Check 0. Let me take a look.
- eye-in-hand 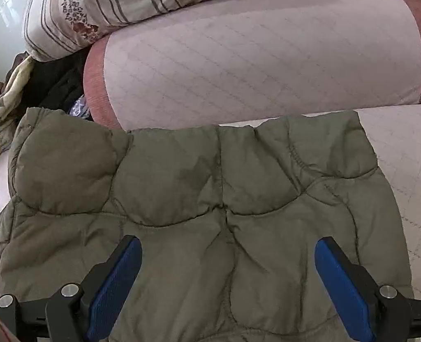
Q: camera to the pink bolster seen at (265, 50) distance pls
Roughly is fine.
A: 38 cm.
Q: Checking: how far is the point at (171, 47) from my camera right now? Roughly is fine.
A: 42 cm.
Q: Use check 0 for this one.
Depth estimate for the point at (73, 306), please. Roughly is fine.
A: 6 cm.
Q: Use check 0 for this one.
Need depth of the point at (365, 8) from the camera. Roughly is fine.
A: 32 cm.
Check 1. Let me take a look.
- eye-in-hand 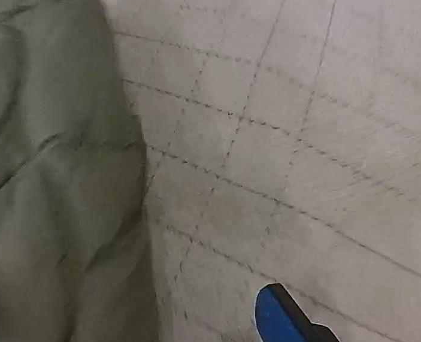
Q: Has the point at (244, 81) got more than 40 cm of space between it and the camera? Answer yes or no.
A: No.
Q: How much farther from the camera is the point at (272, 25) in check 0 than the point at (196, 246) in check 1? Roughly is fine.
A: 19 cm.
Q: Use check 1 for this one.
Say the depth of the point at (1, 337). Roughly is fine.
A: 9 cm.
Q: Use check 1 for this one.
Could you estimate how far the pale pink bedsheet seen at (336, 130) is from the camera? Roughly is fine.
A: 19 cm.
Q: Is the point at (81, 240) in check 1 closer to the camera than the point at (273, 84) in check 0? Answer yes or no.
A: Yes.
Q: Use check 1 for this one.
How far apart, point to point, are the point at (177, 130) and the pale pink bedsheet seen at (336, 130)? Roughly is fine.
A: 9 cm.
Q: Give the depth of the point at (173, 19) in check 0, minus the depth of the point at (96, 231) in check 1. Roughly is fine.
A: 30 cm.
